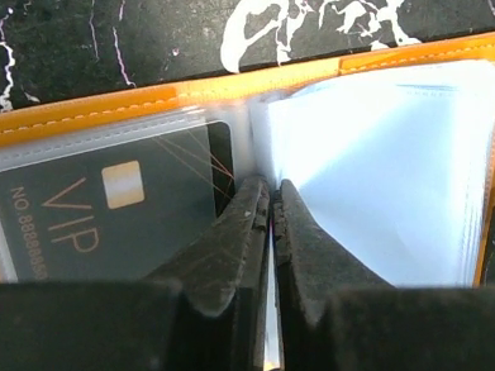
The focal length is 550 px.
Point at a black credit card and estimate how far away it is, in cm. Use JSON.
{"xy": [103, 208], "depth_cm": 13.1}
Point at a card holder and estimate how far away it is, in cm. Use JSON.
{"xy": [375, 125], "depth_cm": 15.0}
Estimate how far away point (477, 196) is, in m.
0.173
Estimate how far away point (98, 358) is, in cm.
3.0
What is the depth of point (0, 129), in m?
0.118
